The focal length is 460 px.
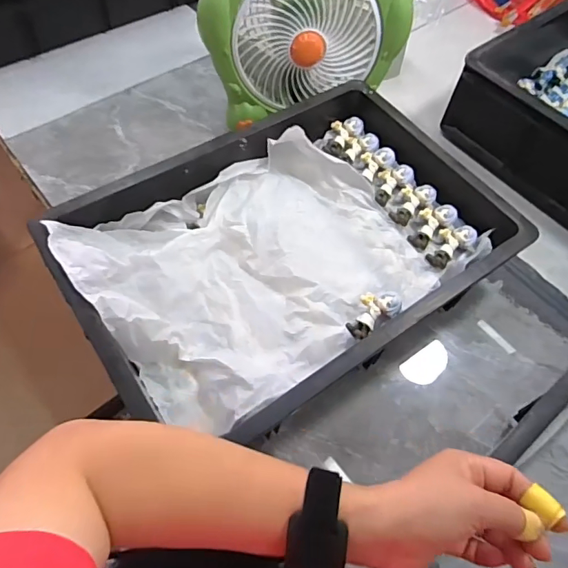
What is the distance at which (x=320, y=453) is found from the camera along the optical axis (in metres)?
0.45

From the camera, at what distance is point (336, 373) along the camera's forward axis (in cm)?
40.9

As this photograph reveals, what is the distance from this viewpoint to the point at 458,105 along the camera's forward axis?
639 mm

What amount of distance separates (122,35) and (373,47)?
44.7cm

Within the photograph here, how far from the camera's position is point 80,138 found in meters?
0.65

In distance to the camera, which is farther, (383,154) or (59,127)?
(59,127)

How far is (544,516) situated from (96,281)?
402 millimetres

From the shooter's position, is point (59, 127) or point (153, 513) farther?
point (59, 127)

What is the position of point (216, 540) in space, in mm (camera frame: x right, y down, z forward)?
(-40, 151, 271)

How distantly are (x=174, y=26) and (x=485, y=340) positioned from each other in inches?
27.84

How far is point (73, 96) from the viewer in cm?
72.8

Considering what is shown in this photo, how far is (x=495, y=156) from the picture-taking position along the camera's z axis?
635 millimetres

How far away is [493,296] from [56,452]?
48.8cm

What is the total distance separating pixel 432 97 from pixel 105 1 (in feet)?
1.78

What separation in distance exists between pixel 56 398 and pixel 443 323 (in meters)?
1.47

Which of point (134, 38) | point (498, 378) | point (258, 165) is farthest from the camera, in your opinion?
point (134, 38)

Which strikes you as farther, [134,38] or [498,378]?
[134,38]

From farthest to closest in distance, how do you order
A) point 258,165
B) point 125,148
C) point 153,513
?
point 125,148 > point 258,165 > point 153,513

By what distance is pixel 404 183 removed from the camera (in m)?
0.58

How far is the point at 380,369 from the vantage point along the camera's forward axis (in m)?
0.51

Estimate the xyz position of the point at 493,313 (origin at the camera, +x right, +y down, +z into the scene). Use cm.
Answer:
(24.8, 3.5, 54.4)

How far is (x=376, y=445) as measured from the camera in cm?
46.0

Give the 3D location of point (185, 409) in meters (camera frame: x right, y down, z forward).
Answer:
(-0.092, 0.117, 0.432)
